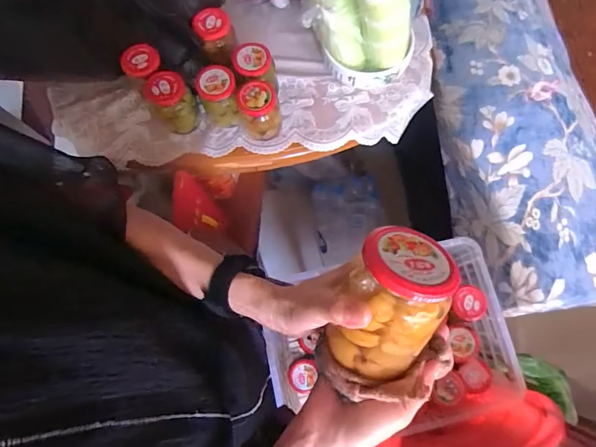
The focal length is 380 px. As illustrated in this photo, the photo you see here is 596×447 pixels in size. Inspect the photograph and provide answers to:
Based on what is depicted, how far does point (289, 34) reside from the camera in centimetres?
90.1

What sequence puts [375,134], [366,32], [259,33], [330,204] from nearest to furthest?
[366,32] → [375,134] → [259,33] → [330,204]

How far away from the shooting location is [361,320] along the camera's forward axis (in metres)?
0.261

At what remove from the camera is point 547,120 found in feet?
2.502

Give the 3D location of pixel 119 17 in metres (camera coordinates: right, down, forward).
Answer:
(-0.336, -0.392, 0.754)

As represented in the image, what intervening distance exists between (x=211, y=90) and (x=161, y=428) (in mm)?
595

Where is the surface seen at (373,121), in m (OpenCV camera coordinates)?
(0.165, -0.223, 0.826)

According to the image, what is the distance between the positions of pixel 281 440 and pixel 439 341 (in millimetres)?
160

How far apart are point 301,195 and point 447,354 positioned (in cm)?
117.8

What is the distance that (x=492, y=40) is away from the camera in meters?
0.805

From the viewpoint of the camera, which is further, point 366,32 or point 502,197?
point 502,197

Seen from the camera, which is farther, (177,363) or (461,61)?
(461,61)

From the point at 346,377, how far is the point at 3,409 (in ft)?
0.698

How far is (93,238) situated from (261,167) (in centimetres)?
55.7

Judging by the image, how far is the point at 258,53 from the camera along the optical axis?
0.741 m

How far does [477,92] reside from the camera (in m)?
0.792

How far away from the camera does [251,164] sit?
2.673 ft

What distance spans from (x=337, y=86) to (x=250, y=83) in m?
0.211

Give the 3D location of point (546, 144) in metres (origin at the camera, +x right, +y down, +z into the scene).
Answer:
(0.513, -0.164, 0.761)

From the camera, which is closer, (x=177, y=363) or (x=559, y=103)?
(x=177, y=363)

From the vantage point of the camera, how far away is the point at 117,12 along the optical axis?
747mm

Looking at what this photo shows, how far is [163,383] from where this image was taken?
284 mm

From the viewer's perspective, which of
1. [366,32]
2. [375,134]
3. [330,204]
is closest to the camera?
[366,32]
